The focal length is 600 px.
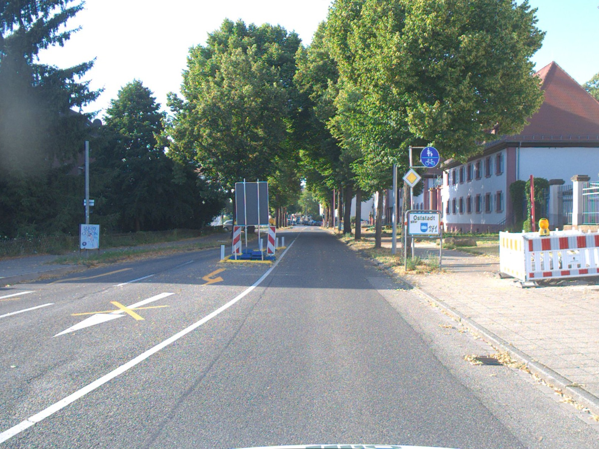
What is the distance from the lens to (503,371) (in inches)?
255

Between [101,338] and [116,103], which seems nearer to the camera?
[101,338]

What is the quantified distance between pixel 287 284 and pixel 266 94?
96.8 ft

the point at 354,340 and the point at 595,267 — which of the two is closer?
the point at 354,340

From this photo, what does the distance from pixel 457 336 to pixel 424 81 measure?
37.5ft

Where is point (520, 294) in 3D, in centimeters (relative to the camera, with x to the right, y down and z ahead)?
(441, 134, 1194)

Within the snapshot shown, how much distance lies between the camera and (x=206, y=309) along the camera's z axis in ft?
34.9

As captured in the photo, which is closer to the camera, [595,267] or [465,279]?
[595,267]

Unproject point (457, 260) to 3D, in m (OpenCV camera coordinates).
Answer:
(5.46, 1.20, 20.71)

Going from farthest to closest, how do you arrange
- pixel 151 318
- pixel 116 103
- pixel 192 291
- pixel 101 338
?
pixel 116 103 → pixel 192 291 → pixel 151 318 → pixel 101 338

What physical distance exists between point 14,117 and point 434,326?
25.6 meters

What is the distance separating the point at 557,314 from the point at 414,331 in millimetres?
2501

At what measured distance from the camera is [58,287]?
13.9 m

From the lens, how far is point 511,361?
22.9ft

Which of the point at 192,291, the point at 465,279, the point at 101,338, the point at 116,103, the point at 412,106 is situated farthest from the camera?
the point at 116,103

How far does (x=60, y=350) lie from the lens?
23.4ft

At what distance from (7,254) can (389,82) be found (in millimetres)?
14995

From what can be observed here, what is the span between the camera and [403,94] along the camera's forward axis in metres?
19.1

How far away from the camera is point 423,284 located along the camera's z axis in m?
14.1

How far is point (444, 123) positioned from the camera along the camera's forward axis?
1716 centimetres

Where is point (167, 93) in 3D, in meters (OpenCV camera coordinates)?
(-8.30, -7.83, 38.20)

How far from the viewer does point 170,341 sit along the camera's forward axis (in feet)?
25.7

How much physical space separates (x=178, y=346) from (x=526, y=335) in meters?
4.58
